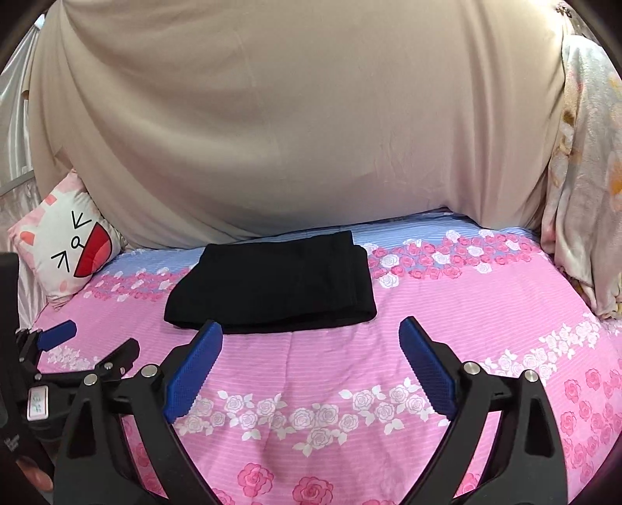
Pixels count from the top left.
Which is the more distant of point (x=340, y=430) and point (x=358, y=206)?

point (x=358, y=206)

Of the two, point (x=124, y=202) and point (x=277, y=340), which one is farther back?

point (x=124, y=202)

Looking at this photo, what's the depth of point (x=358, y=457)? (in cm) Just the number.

15.8

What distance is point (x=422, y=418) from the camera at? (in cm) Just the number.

17.8

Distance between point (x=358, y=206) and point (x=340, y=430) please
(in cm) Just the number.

37.6

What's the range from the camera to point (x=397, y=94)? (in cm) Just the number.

27.8

